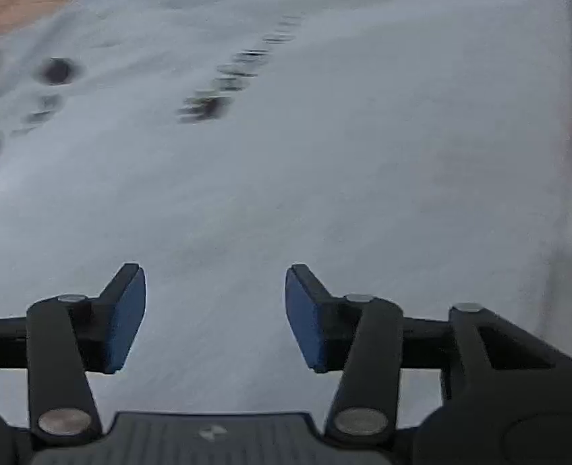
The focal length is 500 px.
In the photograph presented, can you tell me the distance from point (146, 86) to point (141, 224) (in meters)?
0.177

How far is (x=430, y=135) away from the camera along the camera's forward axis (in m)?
0.329

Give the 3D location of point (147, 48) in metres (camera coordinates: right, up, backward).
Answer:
(-0.142, 0.190, -0.488)

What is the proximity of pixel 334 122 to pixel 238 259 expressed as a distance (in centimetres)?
12.9

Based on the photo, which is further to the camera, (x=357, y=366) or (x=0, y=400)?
(x=0, y=400)

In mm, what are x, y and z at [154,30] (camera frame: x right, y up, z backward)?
(-142, 223, -513)

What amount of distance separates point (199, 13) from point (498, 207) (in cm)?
39.0

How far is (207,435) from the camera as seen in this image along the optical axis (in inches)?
2.45

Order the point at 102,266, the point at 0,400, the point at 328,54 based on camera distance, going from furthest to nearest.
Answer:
1. the point at 328,54
2. the point at 102,266
3. the point at 0,400

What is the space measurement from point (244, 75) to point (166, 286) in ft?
0.696

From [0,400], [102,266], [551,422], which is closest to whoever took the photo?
[551,422]

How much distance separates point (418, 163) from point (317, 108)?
0.095 meters

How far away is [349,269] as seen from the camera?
0.898 feet

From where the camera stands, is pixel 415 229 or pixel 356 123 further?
pixel 356 123

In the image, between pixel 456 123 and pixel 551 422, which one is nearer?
pixel 551 422

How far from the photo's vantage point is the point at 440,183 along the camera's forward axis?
0.301m

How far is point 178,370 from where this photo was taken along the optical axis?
250 millimetres

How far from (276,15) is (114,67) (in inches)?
6.95

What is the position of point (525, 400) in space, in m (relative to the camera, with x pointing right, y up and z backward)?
(0.037, -0.026, -0.068)

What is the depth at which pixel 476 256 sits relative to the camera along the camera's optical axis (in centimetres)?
25.9

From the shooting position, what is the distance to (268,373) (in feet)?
0.791

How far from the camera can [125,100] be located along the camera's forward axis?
43.5cm

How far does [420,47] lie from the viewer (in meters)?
0.390
